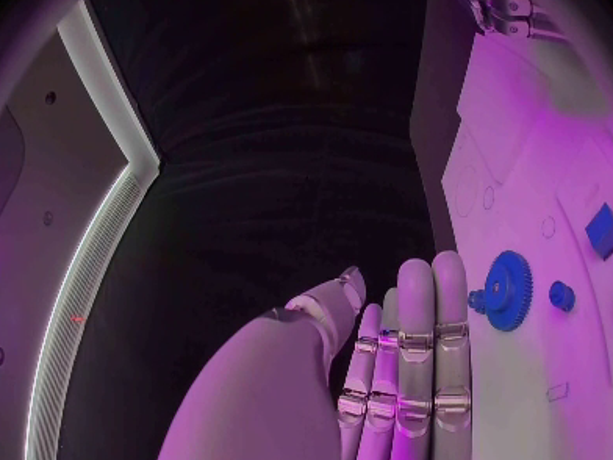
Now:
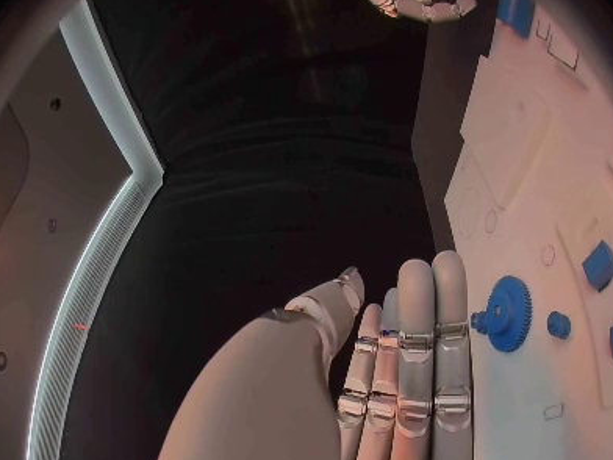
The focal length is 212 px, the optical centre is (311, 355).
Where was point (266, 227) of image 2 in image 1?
[262, 214]
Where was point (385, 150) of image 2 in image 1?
[384, 137]
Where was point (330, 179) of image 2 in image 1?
[328, 165]
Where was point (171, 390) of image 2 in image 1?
[167, 379]
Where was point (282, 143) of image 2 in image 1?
[279, 130]
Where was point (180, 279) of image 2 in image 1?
[176, 267]
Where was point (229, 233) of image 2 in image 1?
[225, 221]
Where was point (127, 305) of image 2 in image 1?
[123, 296]
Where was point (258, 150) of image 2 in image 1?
[255, 138]
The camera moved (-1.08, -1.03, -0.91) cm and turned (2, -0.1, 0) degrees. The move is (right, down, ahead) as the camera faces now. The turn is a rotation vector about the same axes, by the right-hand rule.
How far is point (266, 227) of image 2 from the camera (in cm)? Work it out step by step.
Match in image 1: (262, 214)
Lens distortion: too large to triangulate
Depth by eye ~ 82.7 cm
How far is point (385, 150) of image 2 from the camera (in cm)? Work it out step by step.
Match in image 1: (384, 137)
Lens distortion: too large to triangulate
Depth by eye ~ 83.6 cm
